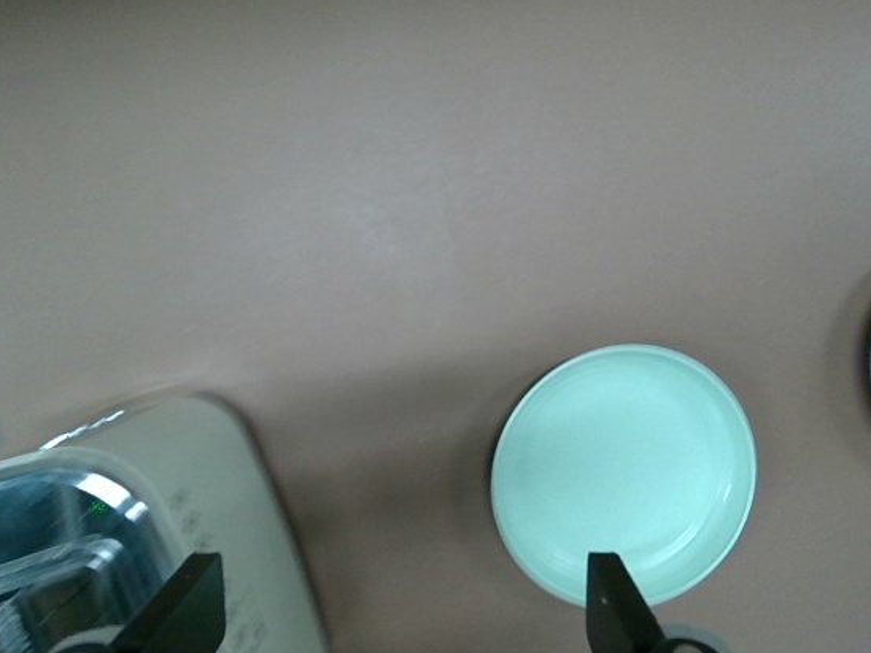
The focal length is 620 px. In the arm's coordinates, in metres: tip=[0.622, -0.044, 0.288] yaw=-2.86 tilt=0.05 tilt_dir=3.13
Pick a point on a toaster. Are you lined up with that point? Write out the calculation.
Toaster: pixel (94, 548)
Spot straight below the gripper: (414, 376)
Gap right in the picture ≈ -0.144 m
Gap up in the picture ≈ -0.043 m
Picture right, in the arm's axes = (cos(yaw), sin(yaw)) = (cos(-2.86), sin(-2.86)) = (-0.961, -0.278)
Picture up, in the arm's axes = (-sin(yaw), cos(yaw)) = (0.278, -0.961)
Move = gap right * picture right + gap up * picture up = -0.144 * (-0.961, -0.278) + (-0.043) * (0.278, -0.961) = (0.126, 0.081) m
Target = tip + move = (0.622, -0.044) + (0.126, 0.081) = (0.748, 0.037) m
Length of the move = sqrt(0.126^2 + 0.081^2) = 0.150 m
Lined up (within 0.02 m)? 0.150 >= 0.02, so no
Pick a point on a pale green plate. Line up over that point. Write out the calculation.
Pale green plate: pixel (625, 471)
Spot straight below the gripper: (414, 376)
Gap right in the picture ≈ 0.158 m
Gap up in the picture ≈ -0.077 m
Picture right, in the arm's axes = (cos(yaw), sin(yaw)) = (cos(-2.86), sin(-2.86)) = (-0.961, -0.278)
Picture up, in the arm's axes = (-sin(yaw), cos(yaw)) = (0.278, -0.961)
Move = gap right * picture right + gap up * picture up = 0.158 * (-0.961, -0.278) + (-0.077) * (0.278, -0.961) = (-0.173, 0.030) m
Target = tip + move = (0.622, -0.044) + (-0.173, 0.030) = (0.449, -0.014) m
Length of the move = sqrt((-0.173)^2 + 0.030^2) = 0.176 m
Lined up before moving (within 0.02 m)? 0.176 >= 0.02, so no
